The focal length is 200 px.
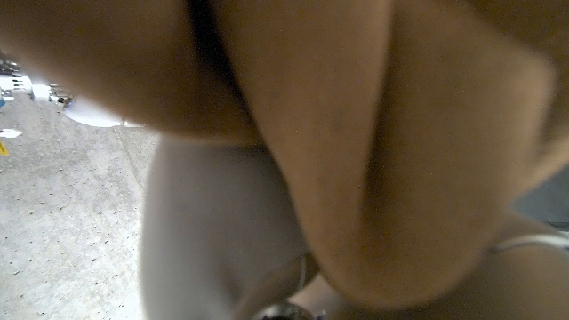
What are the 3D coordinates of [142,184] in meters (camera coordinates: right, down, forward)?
(-0.569, 0.054, 0.785)

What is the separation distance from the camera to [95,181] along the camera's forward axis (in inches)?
25.77

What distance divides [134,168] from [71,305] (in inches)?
16.43

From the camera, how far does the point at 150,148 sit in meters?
0.831

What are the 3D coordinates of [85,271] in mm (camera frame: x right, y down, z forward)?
(-617, 290, 609)

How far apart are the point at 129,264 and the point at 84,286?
124 millimetres

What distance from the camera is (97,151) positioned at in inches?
26.29

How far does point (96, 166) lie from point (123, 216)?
0.180 meters

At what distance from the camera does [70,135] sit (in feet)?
2.010

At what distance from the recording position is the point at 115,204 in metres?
0.696

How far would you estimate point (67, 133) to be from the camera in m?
0.607

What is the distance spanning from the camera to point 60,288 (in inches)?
22.05

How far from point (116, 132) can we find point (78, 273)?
0.437m

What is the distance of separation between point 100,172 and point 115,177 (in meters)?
0.042

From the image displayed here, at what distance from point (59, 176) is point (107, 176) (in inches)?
4.50

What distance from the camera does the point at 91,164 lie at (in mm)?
650

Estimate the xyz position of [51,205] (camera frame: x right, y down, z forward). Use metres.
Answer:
(-0.666, 0.094, 0.560)

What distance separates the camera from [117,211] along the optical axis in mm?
703
